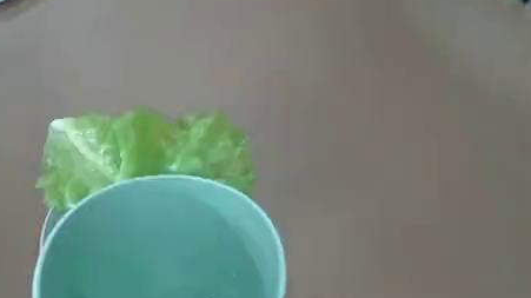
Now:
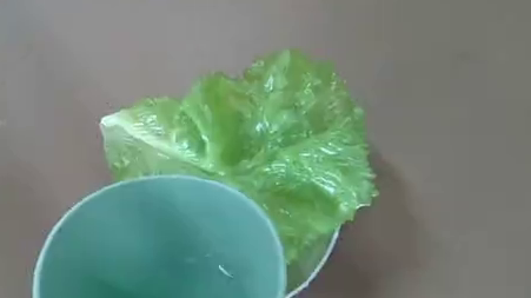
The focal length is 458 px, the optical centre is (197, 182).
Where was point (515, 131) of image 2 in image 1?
[380, 239]
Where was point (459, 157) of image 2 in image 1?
[331, 247]
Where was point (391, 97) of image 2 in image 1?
[296, 184]
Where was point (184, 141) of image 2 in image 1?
[107, 157]
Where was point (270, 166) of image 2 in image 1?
hidden
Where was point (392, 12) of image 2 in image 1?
[322, 120]
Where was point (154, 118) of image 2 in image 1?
[92, 131]
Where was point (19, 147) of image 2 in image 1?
out of view
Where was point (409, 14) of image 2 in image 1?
[333, 126]
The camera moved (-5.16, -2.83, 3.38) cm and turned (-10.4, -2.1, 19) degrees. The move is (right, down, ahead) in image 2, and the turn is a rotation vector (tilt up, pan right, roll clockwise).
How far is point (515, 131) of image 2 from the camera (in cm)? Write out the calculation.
Same point in image 1: (380, 239)
Lens distortion: small
Without the rotation = (380, 239) rotated by (10.4, 2.1, -19) degrees = (396, 90)
Parallax in x = 396 - 515 = -119 px
Pixels from centre = 396 - 197 = 199 px
Depth = (focal length · move right - pixels from centre · move ahead) / parallax = (458 · (-5.16) - 199 · 3.38) / (-119) = (-2363.28 - 672.62) / (-119) = -3035.9 / (-119) = 25.5 cm
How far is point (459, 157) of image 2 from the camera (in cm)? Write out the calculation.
Same point in image 1: (331, 247)
Lens distortion: small
Without the rotation = (331, 247) rotated by (10.4, 2.1, -19) degrees = (349, 115)
Parallax in x = 349 - 459 = -110 px
Pixels from centre = 349 - 197 = 152 px
Depth = (focal length · move right - pixels from centre · move ahead) / parallax = (458 · (-5.16) - 152 · 3.38) / (-110) = (-2363.28 - 513.76) / (-110) = -2877.04 / (-110) = 26.2 cm
